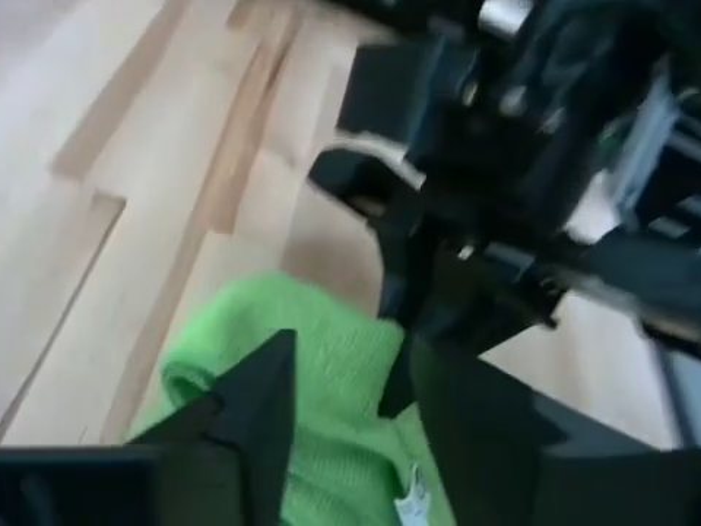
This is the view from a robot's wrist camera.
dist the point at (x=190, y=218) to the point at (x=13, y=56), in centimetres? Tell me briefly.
The point at (x=190, y=218) and the point at (x=13, y=56) are 14.5 centimetres apart.
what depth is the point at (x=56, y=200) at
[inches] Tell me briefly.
The distance between the lens and the point at (x=56, y=200) is 8.9 inches.
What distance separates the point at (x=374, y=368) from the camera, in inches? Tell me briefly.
The point at (x=374, y=368) lies at roughly 7.4 inches from the camera.
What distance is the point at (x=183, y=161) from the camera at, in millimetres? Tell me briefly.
The point at (x=183, y=161) appears at a camera distance of 270 millimetres.
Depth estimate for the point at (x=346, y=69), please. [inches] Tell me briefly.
The distance from the camera to the point at (x=346, y=69) is 15.1 inches.
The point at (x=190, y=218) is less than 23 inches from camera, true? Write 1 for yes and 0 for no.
1
